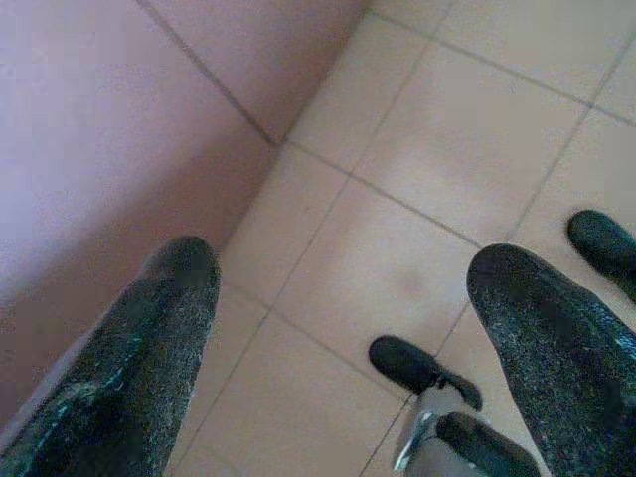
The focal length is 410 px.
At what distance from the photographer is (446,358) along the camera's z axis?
2.225ft

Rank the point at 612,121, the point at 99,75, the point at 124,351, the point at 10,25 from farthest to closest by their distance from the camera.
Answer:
the point at 612,121 → the point at 99,75 → the point at 10,25 → the point at 124,351

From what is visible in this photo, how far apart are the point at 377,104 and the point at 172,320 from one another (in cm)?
75.4

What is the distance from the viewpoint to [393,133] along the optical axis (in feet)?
2.456

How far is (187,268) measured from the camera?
85 mm

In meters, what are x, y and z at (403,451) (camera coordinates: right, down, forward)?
(0.084, 0.213, 0.393)

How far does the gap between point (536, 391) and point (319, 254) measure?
0.672 m

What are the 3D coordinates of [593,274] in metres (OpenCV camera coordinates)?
(0.455, 0.061, 0.650)

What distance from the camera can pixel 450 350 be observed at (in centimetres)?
67.9

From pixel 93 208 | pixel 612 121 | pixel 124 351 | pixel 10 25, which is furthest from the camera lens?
pixel 612 121

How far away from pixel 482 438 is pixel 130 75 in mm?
453

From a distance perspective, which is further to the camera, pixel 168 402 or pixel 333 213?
pixel 333 213

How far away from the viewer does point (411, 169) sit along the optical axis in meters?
0.733

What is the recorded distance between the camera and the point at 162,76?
15.86 inches

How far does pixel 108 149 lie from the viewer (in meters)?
0.393

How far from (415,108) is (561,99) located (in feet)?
0.826

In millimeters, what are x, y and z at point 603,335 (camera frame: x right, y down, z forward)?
(46, 16, 64)

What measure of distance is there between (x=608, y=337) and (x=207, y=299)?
0.079 m

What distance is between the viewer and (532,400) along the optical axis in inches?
3.12

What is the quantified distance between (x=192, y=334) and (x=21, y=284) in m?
0.405

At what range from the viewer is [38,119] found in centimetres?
31.7

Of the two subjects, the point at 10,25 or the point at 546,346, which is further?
the point at 10,25

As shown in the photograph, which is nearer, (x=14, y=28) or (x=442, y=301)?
(x=14, y=28)
